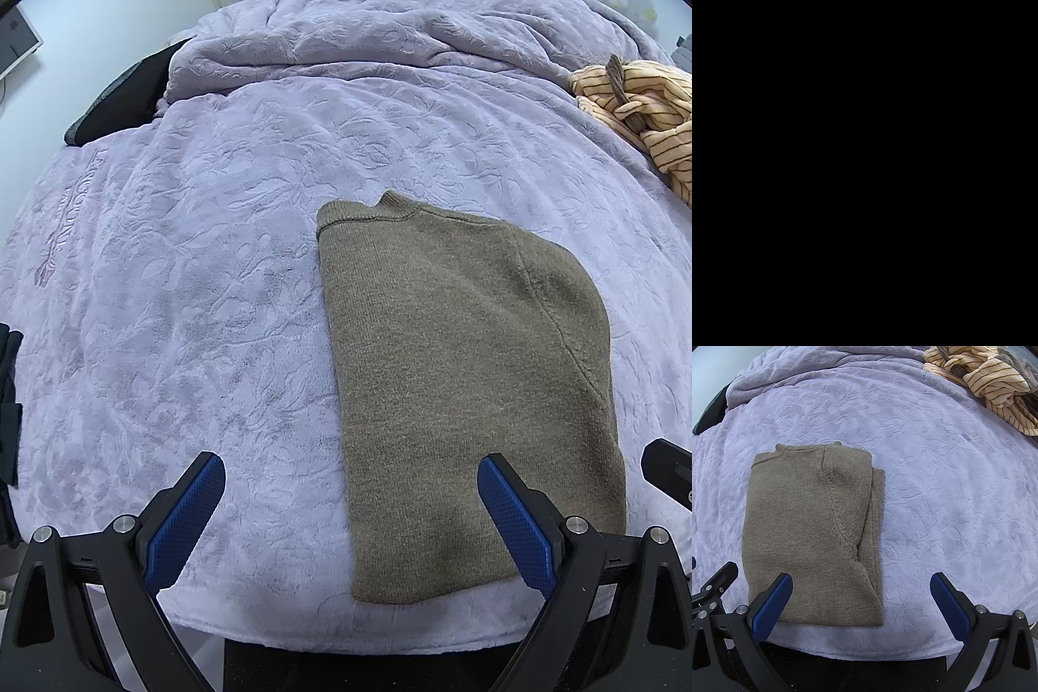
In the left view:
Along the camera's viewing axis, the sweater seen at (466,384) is 0.185 m out.
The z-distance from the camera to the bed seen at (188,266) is 0.280 m.
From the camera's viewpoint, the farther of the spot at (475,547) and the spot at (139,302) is the spot at (139,302).
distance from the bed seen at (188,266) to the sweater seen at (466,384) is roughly 0.257 m
